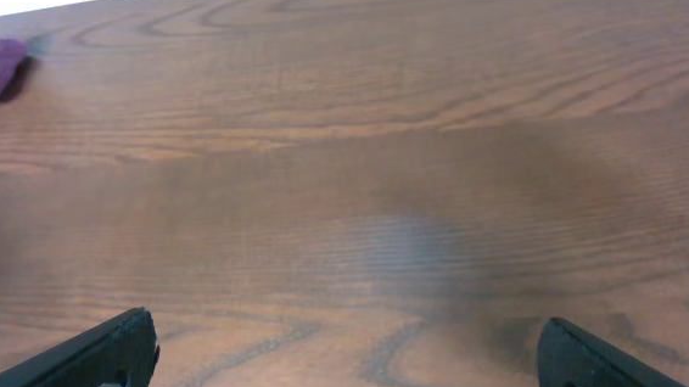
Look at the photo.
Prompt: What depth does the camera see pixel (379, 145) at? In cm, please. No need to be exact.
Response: 38

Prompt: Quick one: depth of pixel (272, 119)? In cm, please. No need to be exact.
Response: 42

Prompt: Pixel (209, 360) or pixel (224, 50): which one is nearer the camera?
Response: pixel (209, 360)

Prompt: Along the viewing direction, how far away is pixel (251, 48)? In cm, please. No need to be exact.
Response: 49

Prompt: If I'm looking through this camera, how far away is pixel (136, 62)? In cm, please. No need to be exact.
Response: 52

